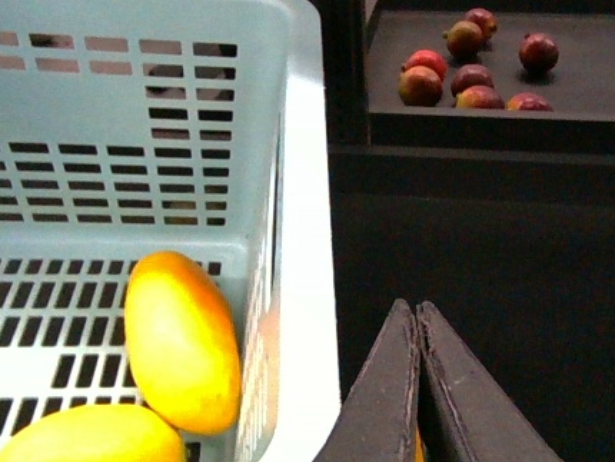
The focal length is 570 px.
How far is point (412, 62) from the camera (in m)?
1.081
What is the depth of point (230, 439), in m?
0.321
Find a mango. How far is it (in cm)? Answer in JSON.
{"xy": [180, 338], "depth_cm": 30.8}
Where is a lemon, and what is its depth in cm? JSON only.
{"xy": [87, 458], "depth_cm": 26.5}
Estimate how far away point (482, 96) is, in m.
0.943
